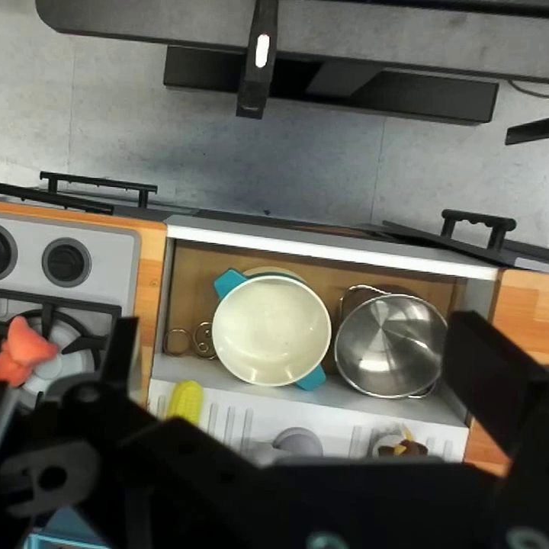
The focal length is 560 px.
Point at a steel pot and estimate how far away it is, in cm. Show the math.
Location: (391, 347)
Edges: (383, 398), (394, 294)
Span in pixels = √((394 - 383)² + (398 - 294)²) = 105 px
Real span ≈ 11.7 cm
Depth = focal length · real span / span in pixels = 560 · 11.7 / 105 = 62.4 cm
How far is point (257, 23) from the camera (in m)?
0.36
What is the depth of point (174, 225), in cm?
57.0
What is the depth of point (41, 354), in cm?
53.0
